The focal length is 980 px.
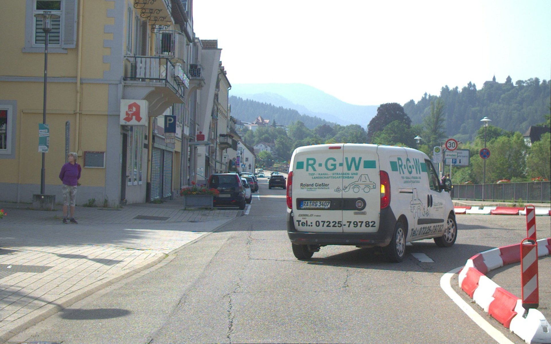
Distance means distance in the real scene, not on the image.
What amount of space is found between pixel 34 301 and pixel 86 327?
62.5 inches

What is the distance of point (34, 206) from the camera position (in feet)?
93.9

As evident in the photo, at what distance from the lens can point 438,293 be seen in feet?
38.4

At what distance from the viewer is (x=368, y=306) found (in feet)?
34.6

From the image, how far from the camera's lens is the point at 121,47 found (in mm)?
31466

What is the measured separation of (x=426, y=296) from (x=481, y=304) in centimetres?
74

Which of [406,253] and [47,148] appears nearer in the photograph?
[406,253]

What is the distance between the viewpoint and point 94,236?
20.4 meters

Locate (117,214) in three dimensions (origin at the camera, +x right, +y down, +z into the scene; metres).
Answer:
(-4.38, 1.29, 27.51)

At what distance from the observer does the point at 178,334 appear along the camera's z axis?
8.82 metres

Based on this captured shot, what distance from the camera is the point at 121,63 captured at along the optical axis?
31.5 m

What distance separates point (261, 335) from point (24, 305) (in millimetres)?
2932

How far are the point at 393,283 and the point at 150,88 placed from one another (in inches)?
813

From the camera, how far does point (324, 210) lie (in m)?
14.9

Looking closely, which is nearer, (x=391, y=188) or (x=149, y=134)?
(x=391, y=188)

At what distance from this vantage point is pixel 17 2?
31.8 meters

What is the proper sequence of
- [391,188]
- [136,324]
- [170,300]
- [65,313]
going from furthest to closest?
1. [391,188]
2. [170,300]
3. [65,313]
4. [136,324]

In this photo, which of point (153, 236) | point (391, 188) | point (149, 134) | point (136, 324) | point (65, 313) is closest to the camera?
point (136, 324)

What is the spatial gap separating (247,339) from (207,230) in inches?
584

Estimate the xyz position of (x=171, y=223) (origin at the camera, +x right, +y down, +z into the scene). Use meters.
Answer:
(-2.60, 1.39, 25.09)

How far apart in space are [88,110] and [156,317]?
22406mm

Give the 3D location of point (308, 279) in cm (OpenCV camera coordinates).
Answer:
(45, 146, 1305)

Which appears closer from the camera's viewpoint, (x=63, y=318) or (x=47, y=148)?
(x=63, y=318)
